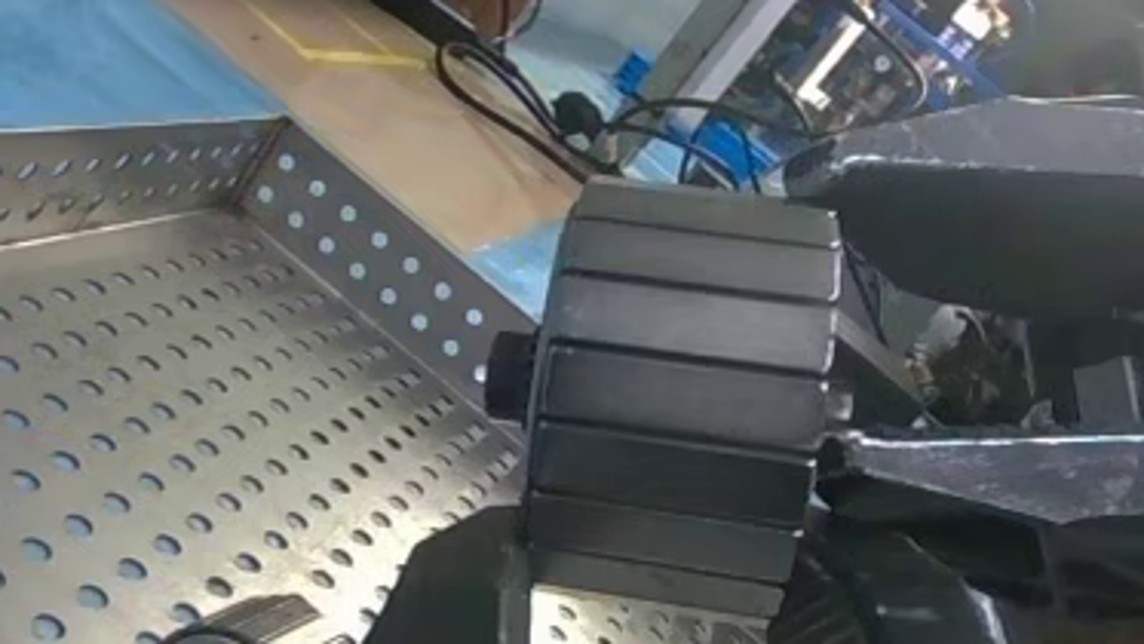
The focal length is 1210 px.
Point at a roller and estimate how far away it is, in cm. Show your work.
Position in the image: (679, 381)
Endpoints: (668, 602), (733, 196)
Span in pixels = sqrt((733 - 668)^2 + (602 - 196)^2) = 411 px
Real span: about 3.6 cm
Depth = focal length * real span / span in pixels = 1210 * 3.6 / 411 = 10.6 cm
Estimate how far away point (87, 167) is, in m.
0.327
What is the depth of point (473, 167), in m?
0.716
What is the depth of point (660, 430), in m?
0.096
